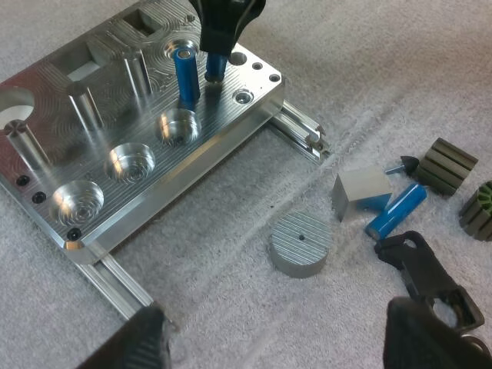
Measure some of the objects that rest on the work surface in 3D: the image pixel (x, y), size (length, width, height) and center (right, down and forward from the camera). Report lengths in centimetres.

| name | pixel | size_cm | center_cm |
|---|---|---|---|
| black plastic bracket | [425, 279] | [9.3, 4.1, 1.7] | [14.9, 8.1, 38.3] |
| silver metal cube | [367, 188] | [4.3, 3.2, 3.8] | [10.0, 1.1, 41.4] |

